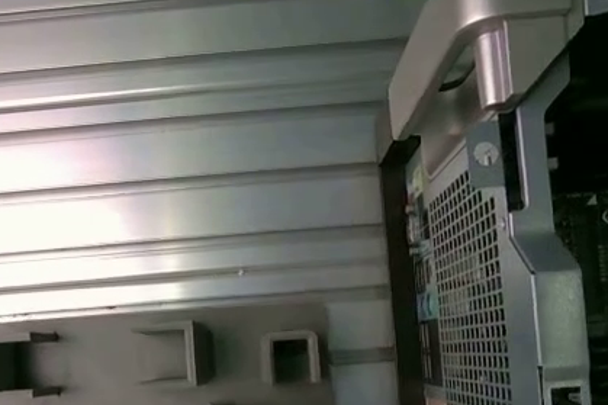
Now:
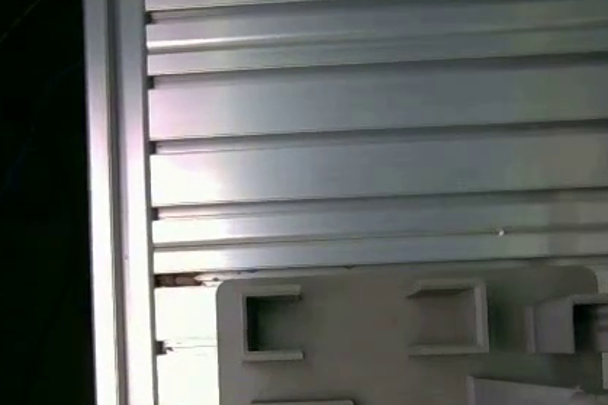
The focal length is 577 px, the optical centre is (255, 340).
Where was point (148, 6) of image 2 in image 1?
out of view
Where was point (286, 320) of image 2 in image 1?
[47, 359]
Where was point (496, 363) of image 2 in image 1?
[235, 392]
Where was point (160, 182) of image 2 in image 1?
out of view
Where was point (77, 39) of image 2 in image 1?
out of view
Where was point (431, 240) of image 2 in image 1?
[179, 281]
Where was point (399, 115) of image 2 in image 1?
[148, 168]
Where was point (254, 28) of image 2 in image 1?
[18, 93]
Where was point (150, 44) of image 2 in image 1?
out of view
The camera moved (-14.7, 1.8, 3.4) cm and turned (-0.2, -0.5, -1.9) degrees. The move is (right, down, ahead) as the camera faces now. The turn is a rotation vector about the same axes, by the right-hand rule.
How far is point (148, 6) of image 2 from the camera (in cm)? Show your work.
Match in image 1: out of view, so can't triangulate
Depth by eye: about 34.5 cm
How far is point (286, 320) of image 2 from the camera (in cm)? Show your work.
Match in image 1: (47, 359)
Lens distortion: small
With the camera's turn undone = (47, 359) rotated by (0.2, 0.5, 1.9) degrees = (52, 350)
Shift in x = 52 - 286 = -234 px
Pixels from centre = 52 - 255 = -203 px
Depth = (focal length * move right - pixels from centre * move ahead) / shift = (577 * (-14.7) - (-203) * 3.4) / (-234) = (-8481.9 - (-690.2)) / (-234) = -7791.7 / (-234) = 33.3 cm
